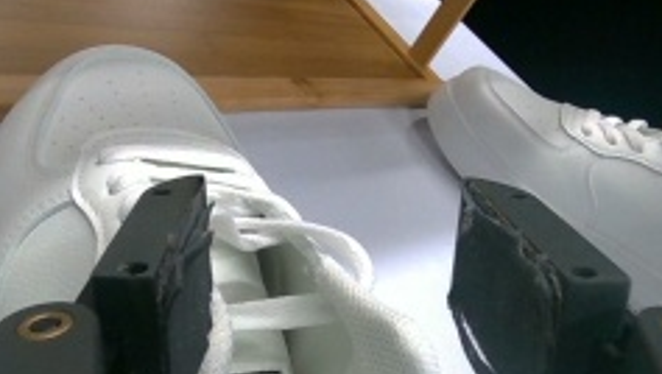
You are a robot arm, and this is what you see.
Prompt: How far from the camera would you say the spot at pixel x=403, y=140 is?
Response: 16.5 inches.

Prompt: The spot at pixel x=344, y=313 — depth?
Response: 5.4 inches.

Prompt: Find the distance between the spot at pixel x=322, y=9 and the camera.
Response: 19.4 inches.

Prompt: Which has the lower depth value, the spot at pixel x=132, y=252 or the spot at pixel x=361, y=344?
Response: The spot at pixel x=132, y=252.

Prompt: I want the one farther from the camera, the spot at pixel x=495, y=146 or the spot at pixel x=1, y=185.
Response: The spot at pixel x=495, y=146.

